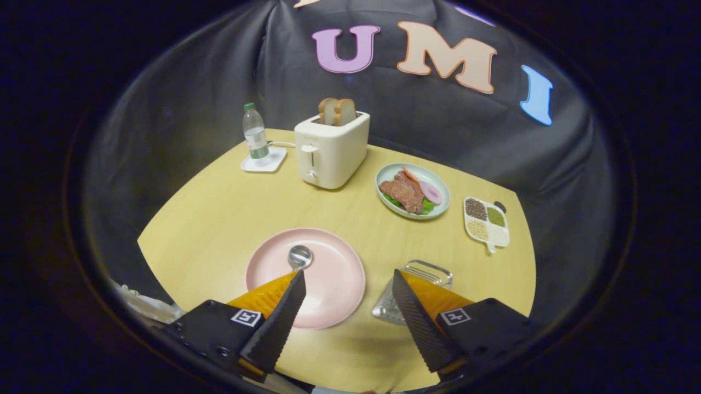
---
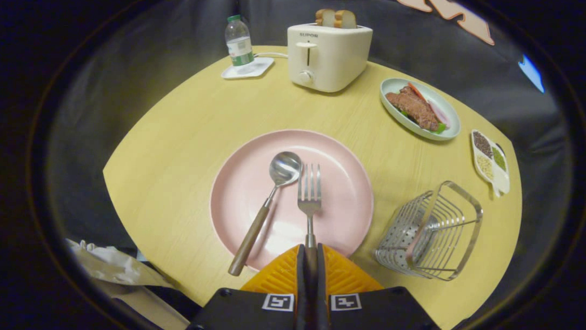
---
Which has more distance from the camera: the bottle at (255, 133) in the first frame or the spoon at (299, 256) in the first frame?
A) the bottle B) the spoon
A) the bottle
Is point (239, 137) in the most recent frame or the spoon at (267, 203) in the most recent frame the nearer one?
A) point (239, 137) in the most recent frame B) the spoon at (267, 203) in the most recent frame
B) the spoon at (267, 203) in the most recent frame
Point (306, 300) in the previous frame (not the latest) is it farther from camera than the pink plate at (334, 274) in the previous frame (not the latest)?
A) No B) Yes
A) No
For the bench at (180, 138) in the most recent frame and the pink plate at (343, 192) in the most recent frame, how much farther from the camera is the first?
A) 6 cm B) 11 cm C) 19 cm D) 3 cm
B) 11 cm
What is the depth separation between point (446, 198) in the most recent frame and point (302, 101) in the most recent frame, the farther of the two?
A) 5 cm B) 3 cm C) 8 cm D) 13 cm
D) 13 cm
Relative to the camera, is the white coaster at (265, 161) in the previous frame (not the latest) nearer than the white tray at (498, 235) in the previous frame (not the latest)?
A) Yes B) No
B) No
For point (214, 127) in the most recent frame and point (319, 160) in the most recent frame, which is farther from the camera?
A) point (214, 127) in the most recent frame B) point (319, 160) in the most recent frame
A) point (214, 127) in the most recent frame
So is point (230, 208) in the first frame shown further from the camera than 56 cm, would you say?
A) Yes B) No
B) No
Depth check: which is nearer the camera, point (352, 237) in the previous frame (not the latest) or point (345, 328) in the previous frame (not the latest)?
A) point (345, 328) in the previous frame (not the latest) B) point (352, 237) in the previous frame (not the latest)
A) point (345, 328) in the previous frame (not the latest)
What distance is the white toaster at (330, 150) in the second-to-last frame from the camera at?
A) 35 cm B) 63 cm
A) 35 cm
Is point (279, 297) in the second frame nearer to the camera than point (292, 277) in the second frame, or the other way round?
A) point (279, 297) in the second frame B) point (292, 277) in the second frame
A) point (279, 297) in the second frame
